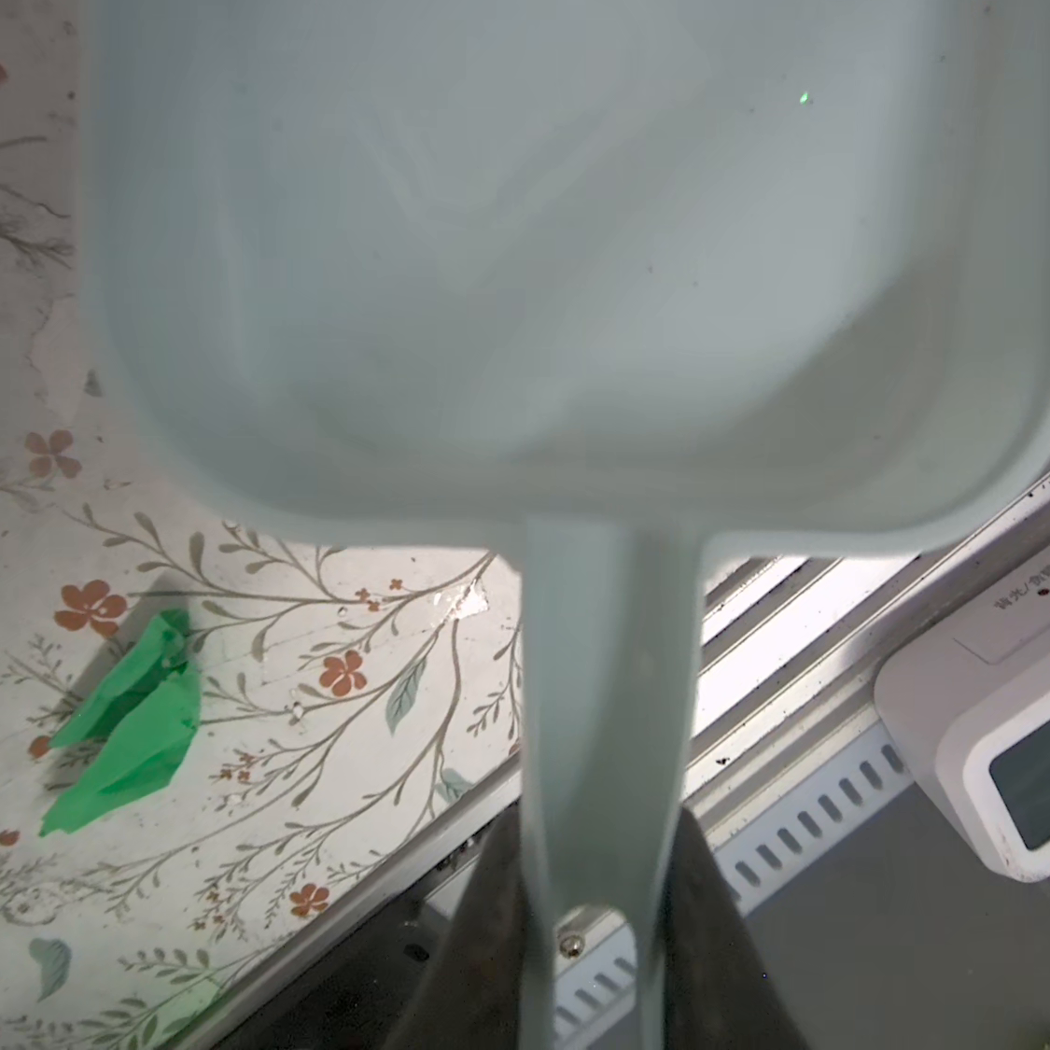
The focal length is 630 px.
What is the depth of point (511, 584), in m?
0.22
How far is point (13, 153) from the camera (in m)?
0.16
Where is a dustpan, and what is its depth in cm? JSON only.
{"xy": [655, 340], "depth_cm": 10.3}
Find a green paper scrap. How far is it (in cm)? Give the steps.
Position in the image: (138, 760)
Opposite edges: (105, 743), (162, 787)
Size in the image = √((162 − 105)² + (787 − 743)²) = 72 px
True size ≈ 2.3 cm
Depth = focal length × true size / size in the image = 630 × 2.3 / 72 = 20.1 cm
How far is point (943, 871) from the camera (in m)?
0.29
